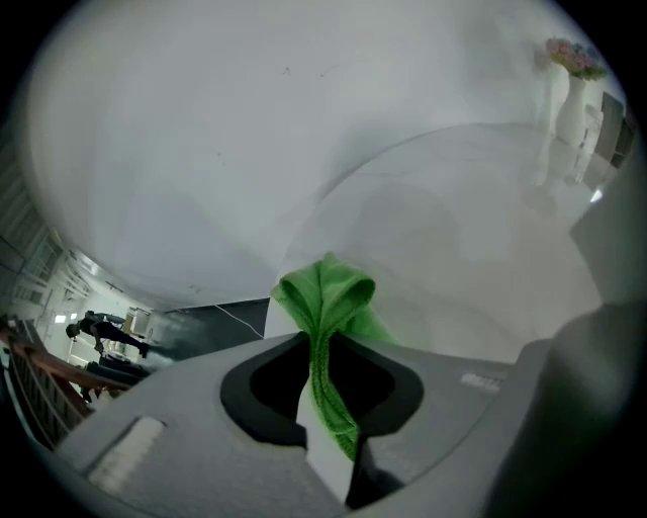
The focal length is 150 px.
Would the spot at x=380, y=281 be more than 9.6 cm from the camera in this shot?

Yes.

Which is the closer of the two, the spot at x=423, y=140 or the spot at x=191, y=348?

spot at x=423, y=140

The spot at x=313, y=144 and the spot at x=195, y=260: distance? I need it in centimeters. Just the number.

76.7

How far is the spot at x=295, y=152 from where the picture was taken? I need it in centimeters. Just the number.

31.7

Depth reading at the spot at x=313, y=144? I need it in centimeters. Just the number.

30.3

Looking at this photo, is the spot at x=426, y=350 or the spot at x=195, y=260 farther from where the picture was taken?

spot at x=195, y=260

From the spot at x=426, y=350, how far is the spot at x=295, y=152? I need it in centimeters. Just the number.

41.4

